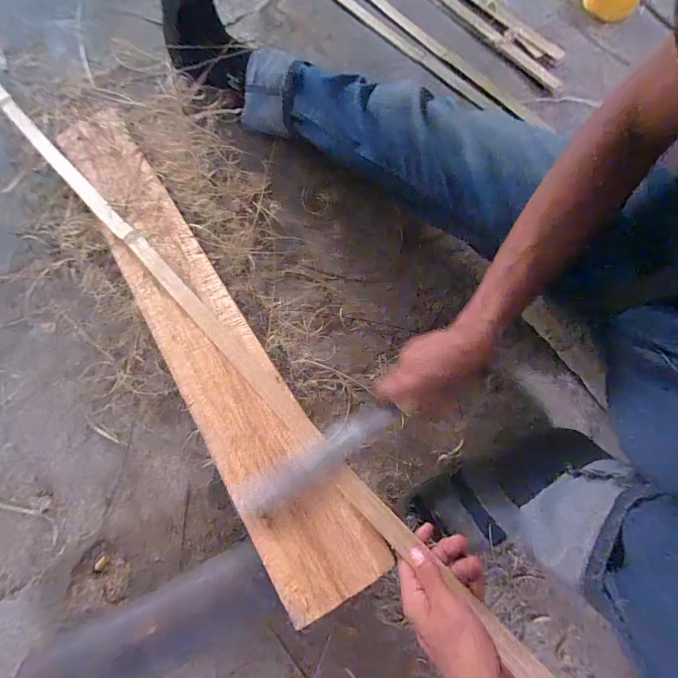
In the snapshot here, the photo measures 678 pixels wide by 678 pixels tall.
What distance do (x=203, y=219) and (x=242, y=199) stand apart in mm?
75

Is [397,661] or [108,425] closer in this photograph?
[397,661]

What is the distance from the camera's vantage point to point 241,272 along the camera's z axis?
573 mm

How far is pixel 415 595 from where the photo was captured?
12.90 inches

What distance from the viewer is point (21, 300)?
583 millimetres

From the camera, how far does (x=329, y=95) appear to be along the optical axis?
55.4 cm

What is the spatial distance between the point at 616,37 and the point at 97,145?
3.148 feet

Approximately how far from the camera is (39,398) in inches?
21.36

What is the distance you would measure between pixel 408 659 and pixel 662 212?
1.813 feet

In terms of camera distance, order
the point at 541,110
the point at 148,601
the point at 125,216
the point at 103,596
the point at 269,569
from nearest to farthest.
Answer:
the point at 269,569 → the point at 148,601 → the point at 103,596 → the point at 125,216 → the point at 541,110

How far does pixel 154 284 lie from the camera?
506mm

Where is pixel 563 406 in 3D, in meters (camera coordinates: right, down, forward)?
(0.319, 0.096, 0.521)

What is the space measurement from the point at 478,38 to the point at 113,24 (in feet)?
2.52

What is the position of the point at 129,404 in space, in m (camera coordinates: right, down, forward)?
(-0.304, 0.095, 0.530)

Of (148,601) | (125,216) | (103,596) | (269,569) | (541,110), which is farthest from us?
(541,110)

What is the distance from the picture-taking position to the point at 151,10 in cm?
77.0

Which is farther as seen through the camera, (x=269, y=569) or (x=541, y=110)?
(x=541, y=110)

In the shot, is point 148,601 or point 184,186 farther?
point 184,186

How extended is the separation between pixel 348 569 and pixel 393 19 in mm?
965

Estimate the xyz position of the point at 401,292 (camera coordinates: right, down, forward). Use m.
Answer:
(0.100, -0.074, 0.583)

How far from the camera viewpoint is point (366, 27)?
0.73 metres

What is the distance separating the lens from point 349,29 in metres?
0.73

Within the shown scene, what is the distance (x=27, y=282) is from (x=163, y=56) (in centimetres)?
49.8
